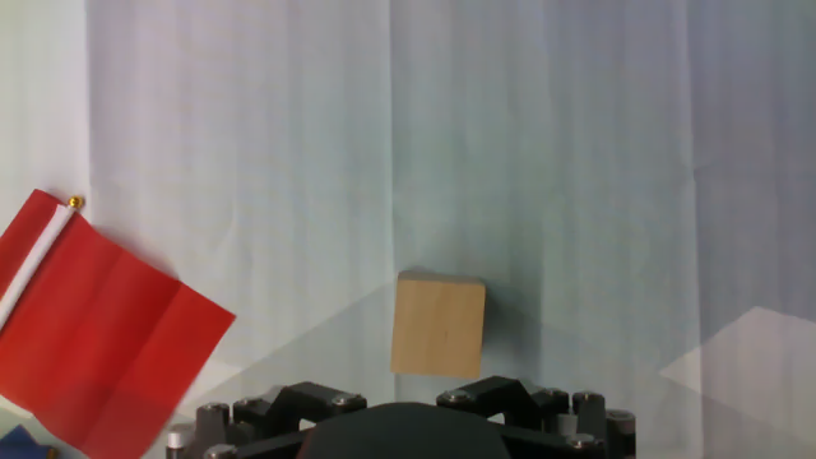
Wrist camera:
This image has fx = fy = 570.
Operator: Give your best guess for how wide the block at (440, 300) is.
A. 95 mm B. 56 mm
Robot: B
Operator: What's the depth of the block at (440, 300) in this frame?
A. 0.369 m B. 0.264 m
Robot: A
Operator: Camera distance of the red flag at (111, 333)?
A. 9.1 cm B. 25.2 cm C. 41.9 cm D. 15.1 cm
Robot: C
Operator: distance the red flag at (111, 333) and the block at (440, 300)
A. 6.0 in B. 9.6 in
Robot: B
